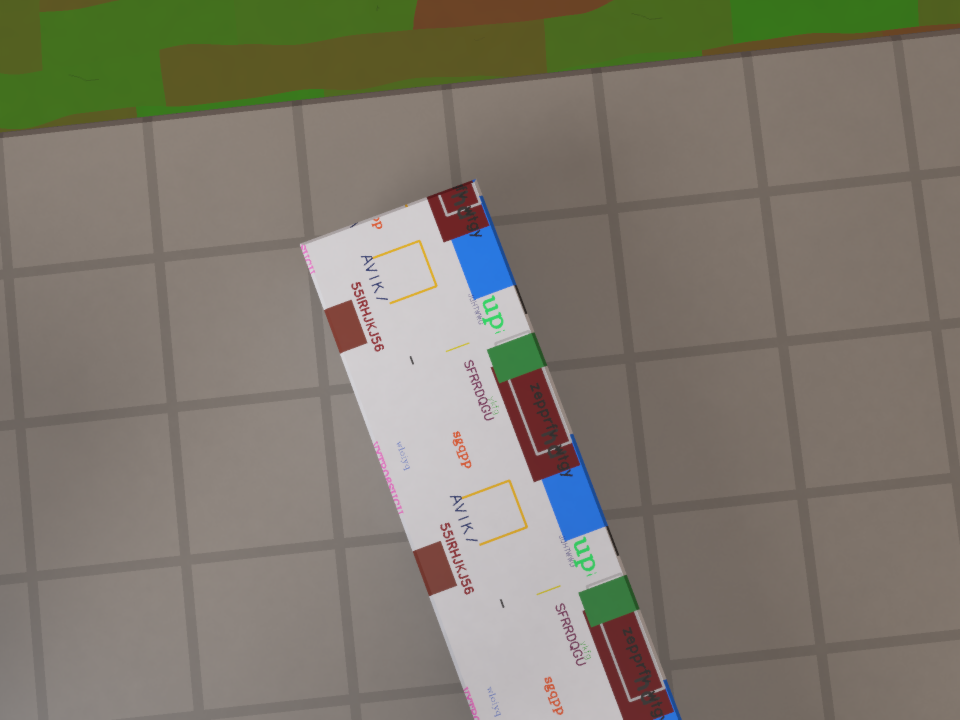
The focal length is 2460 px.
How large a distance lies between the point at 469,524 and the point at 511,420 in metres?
0.03

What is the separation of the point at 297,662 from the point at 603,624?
0.266 ft

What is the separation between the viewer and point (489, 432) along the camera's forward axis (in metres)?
0.56

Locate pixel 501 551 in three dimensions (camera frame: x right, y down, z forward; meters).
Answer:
(0.005, 0.043, 0.551)

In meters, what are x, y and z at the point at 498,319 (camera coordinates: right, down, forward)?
(0.004, -0.009, 0.559)

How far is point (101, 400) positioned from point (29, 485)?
2.7cm

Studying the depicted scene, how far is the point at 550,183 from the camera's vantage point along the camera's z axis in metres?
0.60

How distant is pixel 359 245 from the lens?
56.2 centimetres

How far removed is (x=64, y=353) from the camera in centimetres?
59.8

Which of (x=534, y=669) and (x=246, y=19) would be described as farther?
(x=246, y=19)

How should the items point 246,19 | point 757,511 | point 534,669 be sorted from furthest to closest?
point 246,19 > point 757,511 > point 534,669

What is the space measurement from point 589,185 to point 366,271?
6.9cm

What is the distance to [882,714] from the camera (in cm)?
58.1

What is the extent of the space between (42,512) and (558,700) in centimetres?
13.7

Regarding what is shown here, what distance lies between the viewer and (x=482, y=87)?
60.5 cm

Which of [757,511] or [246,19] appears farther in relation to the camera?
[246,19]

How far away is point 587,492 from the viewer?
553 millimetres

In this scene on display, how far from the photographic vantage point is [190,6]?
60.38 inches

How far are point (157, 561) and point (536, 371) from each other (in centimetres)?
10.6

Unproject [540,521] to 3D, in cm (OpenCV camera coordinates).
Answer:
(1.4, 3.6, 55.2)

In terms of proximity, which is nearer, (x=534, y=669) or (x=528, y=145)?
(x=534, y=669)

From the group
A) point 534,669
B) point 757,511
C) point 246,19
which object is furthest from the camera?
point 246,19

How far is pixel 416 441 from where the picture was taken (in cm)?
55.5
